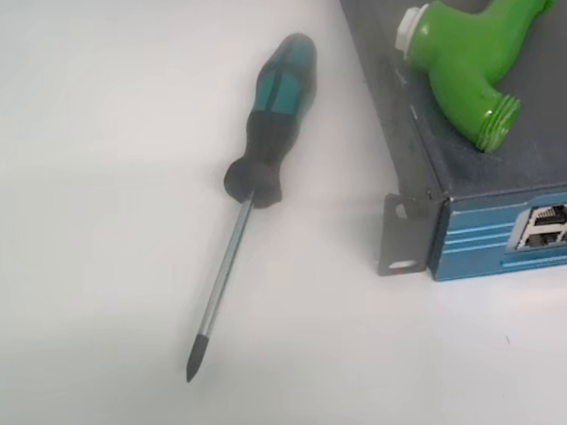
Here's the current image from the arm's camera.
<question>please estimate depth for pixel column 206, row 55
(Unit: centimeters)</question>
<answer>Around 30.7 cm</answer>
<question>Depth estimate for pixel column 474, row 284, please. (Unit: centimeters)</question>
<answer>Around 20.9 cm</answer>
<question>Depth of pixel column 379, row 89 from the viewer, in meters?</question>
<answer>Around 0.248 m</answer>
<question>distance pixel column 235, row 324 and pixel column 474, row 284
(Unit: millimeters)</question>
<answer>Around 94 mm</answer>
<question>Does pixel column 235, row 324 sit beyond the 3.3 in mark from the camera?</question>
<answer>Yes</answer>
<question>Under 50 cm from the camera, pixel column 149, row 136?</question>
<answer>Yes</answer>
